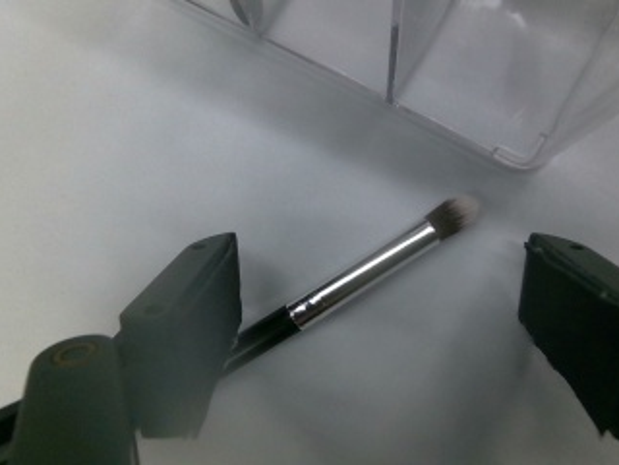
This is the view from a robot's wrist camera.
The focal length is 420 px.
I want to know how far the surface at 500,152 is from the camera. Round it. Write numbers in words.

ten centimetres

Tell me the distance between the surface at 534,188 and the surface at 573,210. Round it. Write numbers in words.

one centimetre

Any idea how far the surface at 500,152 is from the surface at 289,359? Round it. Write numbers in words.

eight centimetres

